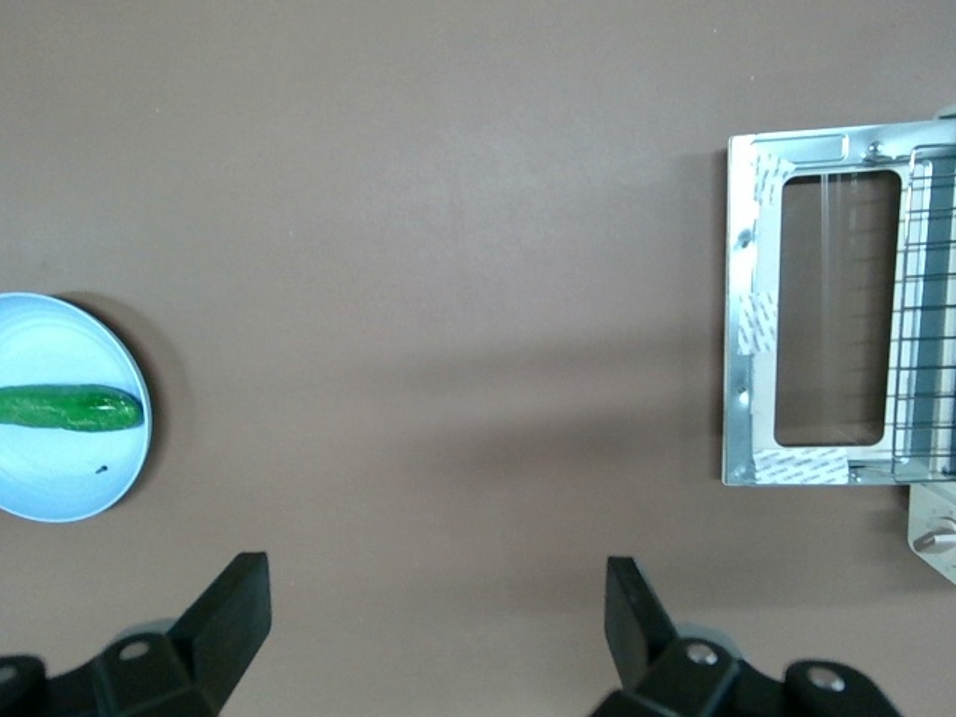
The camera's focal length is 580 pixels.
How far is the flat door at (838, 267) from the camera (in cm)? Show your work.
Physical span ≈ 28.8 cm
Endpoints: (838, 129), (838, 484)
Span in the image = 484 − 129 = 355 px
Depth = focal length × physical span / span in the image = 580 × 28.8 / 355 = 47.1 cm
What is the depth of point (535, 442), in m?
0.54
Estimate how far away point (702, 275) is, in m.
0.50
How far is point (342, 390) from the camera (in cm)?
54.7
